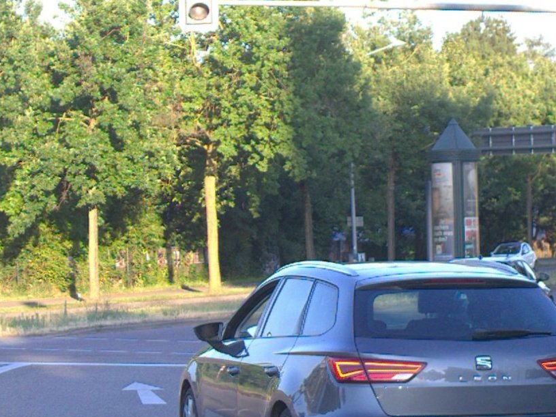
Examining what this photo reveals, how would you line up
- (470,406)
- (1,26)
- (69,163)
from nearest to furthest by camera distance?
(470,406) → (1,26) → (69,163)

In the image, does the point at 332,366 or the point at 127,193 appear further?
the point at 127,193

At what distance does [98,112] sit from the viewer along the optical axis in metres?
79.3

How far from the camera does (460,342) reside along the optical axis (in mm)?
11960

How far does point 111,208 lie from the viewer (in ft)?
260

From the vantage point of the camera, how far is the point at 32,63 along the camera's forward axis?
6901 centimetres

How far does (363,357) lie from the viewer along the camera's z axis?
12248 millimetres

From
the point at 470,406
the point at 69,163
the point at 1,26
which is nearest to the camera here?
the point at 470,406

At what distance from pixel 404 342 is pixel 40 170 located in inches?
2652

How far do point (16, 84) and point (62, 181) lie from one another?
7.98 meters

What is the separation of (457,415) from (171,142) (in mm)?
67454

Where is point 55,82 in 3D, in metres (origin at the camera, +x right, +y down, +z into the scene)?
(-6.54, -3.68, 68.59)

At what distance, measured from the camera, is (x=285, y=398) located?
13.3 meters

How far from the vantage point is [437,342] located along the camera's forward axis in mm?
11843

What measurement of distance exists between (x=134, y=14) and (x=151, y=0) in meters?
1.15

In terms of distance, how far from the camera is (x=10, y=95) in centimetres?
6815

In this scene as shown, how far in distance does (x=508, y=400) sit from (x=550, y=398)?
0.22 metres

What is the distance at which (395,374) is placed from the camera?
1185 centimetres

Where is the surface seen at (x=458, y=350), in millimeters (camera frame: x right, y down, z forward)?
(907, 712, 11847)

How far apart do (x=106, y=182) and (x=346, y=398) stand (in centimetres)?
6658

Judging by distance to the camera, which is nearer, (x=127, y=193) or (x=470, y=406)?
(x=470, y=406)

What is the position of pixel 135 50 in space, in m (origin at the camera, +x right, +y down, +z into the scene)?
(-4.84, -5.30, 79.24)
